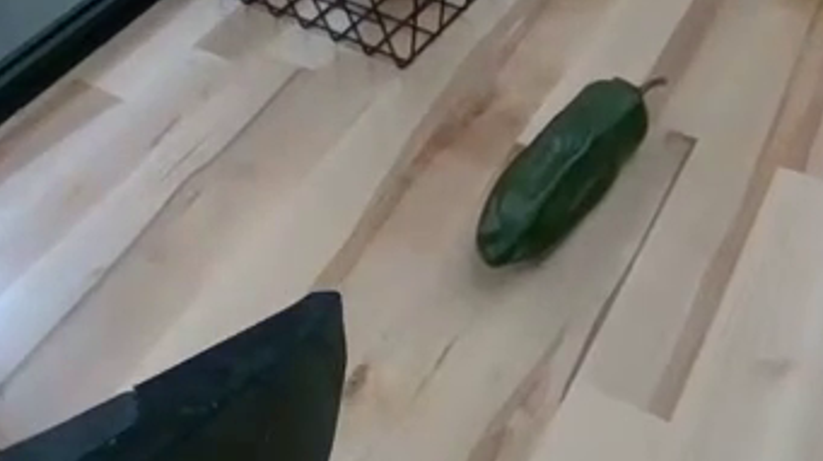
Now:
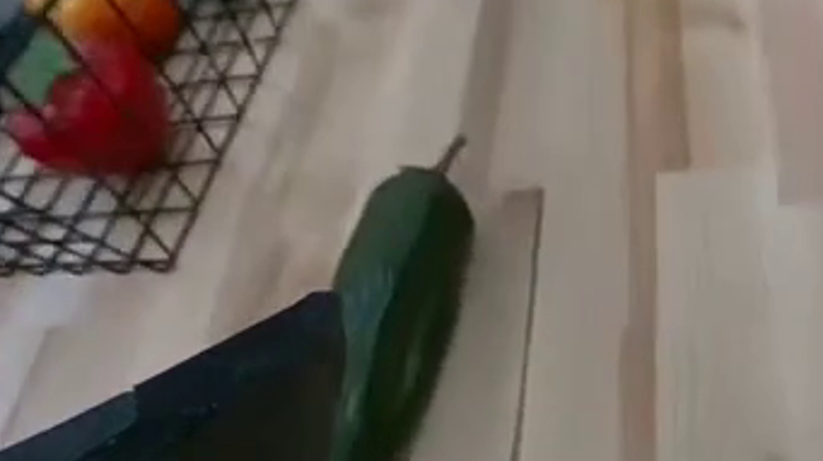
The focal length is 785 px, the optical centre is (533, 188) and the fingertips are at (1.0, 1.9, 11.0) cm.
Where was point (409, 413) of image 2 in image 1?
[560, 230]
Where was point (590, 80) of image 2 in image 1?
[756, 84]
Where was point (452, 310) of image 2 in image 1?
[608, 183]
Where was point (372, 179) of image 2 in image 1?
[583, 76]
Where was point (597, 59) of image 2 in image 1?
[767, 72]
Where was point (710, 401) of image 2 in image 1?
[757, 313]
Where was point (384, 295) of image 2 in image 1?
[579, 150]
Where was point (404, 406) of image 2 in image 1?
[560, 224]
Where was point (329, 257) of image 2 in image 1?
[528, 114]
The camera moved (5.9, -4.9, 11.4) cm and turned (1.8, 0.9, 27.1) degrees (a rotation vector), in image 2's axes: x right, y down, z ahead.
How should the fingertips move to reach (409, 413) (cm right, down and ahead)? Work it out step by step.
Same point in image 1: (560, 230)
Lens distortion: small
Corrected for the turn = (560, 230) rotated by (-1.8, -0.9, -27.1) degrees = (570, 240)
Disparity in y = 240 - 413 = -173 px
Pixels from centre = 240 - 188 = 52 px
Depth = (focal length · move down - pixels from centre · move ahead) / disparity = (785 · (-4.9) - 52 · 11.4) / (-173) = (-3846.5 - 592.8) / (-173) = -4439.3 / (-173) = 25.7 cm
Right of the camera = (x - centre x) · depth / focal length = (409 - 533) · 25.7 / 785 = -4.1 cm
Down from the camera = (y - centre y) · depth / focal length = (413 - 188) · 25.7 / 785 = 7.4 cm
From the fingertips = (right, down, depth) - fingertips = (-4.1, 7.4, 25.7) - (1.0, 1.9, 11.0) = (-5.1, 5.5, 14.7) cm
Would closing now pinch that exact spot? no
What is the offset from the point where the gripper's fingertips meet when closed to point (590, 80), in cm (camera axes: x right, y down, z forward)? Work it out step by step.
Same point in image 1: (756, 84)
Lens distortion: small
Corrected for the turn = (756, 84) rotated by (-1.8, -0.9, -27.1) degrees = (677, 22)
Disparity in x = 677 - 590 = 87 px
Pixels from centre = 677 - 533 = 144 px
Depth = (focal length · move right - pixels from centre · move ahead) / disparity = (785 · 5.9 - 144 · 11.4) / 87 = (4631.5 - 1641.6) / 87 = 2989.9 / 87 = 34.4 cm
Right of the camera = (x - centre x) · depth / focal length = (590 - 533) · 34.4 / 785 = 2.5 cm
Down from the camera = (y - centre y) · depth / focal length = (80 - 188) · 34.4 / 785 = -4.7 cm
From the fingertips = (right, down, depth) - fingertips = (2.5, -4.7, 34.4) - (1.0, 1.9, 11.0) = (1.5, -6.6, 23.4) cm
Would closing now pinch that exact spot? no
